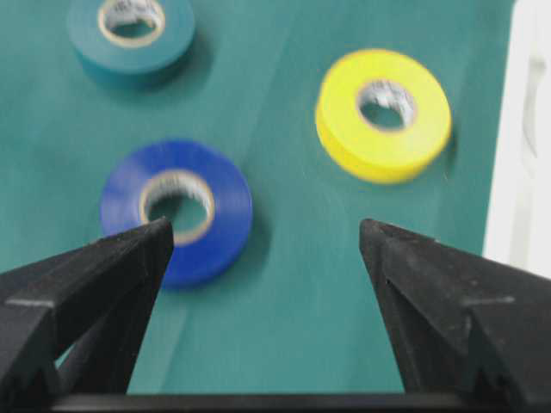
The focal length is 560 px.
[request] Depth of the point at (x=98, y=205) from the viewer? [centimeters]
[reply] 29.2
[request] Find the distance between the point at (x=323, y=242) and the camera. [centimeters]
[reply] 29.7
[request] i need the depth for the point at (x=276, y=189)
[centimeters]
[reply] 30.7
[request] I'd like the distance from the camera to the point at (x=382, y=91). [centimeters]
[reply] 32.8
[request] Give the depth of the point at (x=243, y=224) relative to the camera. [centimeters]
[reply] 27.6
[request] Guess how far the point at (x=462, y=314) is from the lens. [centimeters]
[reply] 8.9
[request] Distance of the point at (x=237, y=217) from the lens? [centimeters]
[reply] 27.7
